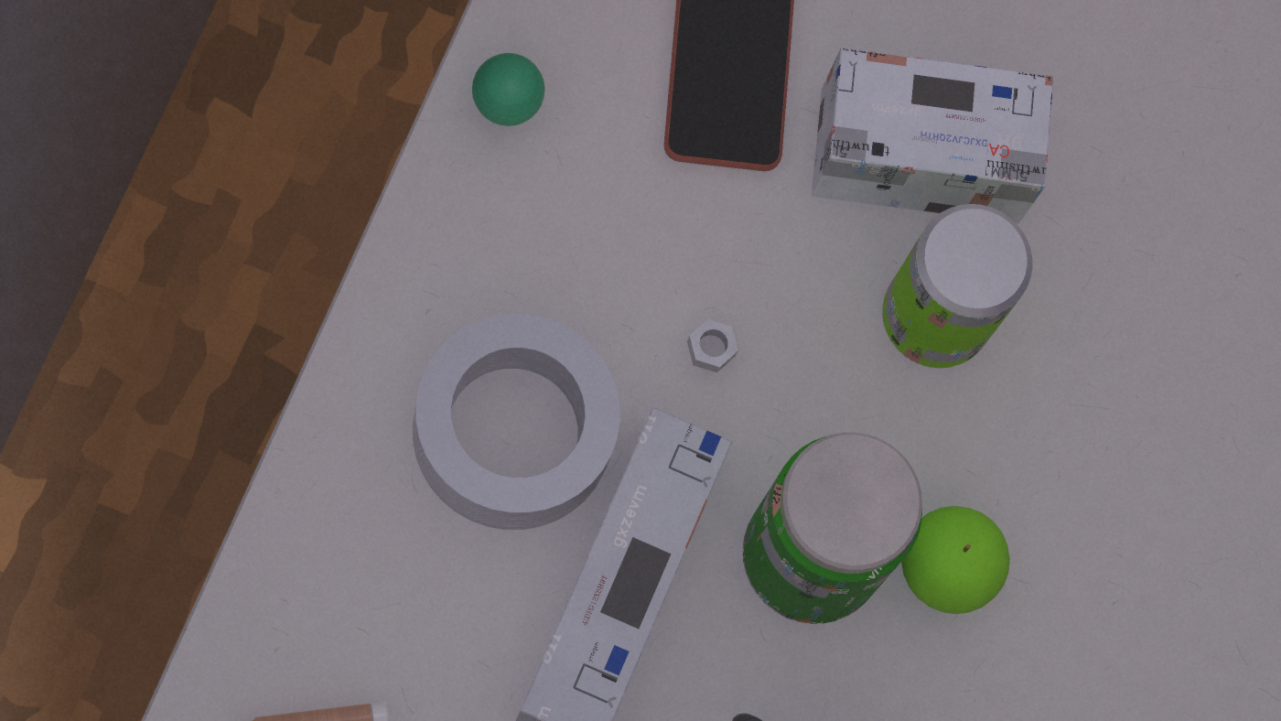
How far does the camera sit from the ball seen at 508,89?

2.0 m

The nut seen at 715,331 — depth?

2.1 m

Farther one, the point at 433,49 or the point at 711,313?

the point at 433,49

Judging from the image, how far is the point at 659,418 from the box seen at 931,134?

0.2 m

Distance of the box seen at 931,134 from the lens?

2.0 m

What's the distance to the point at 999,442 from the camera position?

2.1 m

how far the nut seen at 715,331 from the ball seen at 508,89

0.2 m

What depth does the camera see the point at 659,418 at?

2.0 m

